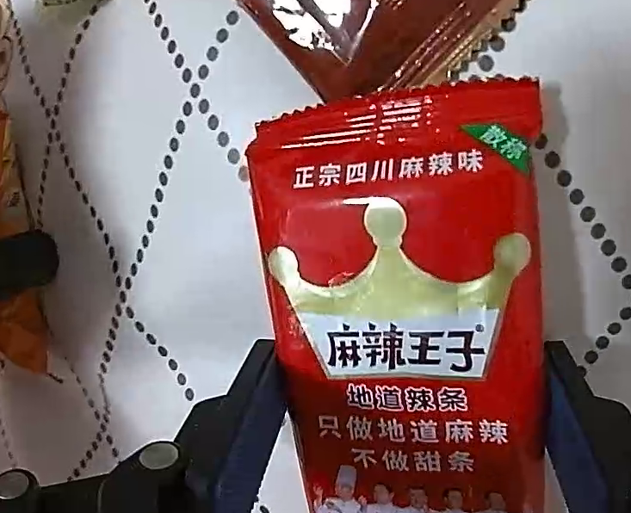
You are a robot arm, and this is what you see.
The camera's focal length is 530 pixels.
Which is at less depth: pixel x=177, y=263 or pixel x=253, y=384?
pixel x=253, y=384
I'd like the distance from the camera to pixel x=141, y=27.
14.9 cm
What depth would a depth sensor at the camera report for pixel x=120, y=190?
15.7 cm
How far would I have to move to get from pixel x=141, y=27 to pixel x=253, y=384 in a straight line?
11.5 cm
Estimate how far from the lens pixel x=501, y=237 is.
8.7 cm
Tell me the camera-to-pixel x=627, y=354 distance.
10.4 cm
